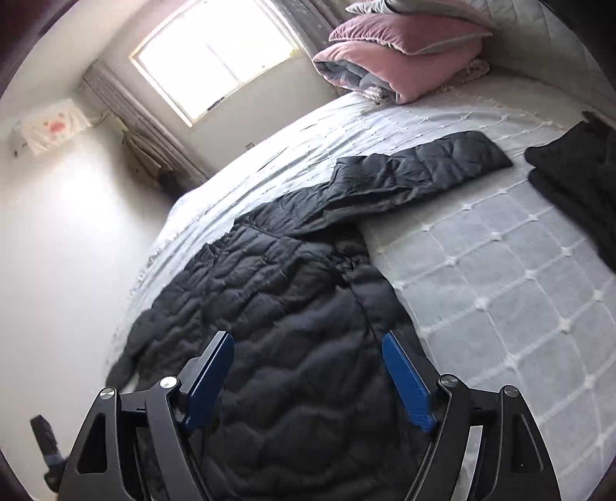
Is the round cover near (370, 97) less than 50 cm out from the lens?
Not in view.
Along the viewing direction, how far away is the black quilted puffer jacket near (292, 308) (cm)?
29.6
